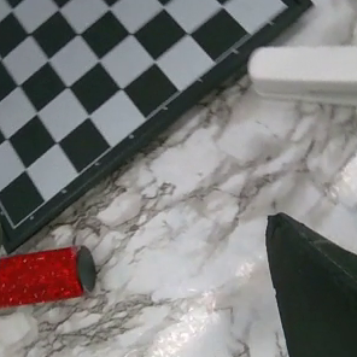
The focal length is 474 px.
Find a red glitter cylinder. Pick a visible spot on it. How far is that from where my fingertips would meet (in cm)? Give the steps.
Where the fingertips would meet: at (131, 223), depth ≈ 14.9 cm
Red glitter cylinder: at (38, 276), depth ≈ 36.0 cm
Forward = object depth − fingertip depth = 36.0 − 14.9 = 21.1 cm
Right of the fingertips ≈ -8.0 cm
Down from the fingertips ≈ 6.8 cm
Total distance = √(forward² + right² + down²) = √(21.1² + (-8.0)² + 6.8²) = 23.6 cm
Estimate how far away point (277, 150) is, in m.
0.366
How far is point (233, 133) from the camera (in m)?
0.379
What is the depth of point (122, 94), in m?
0.393
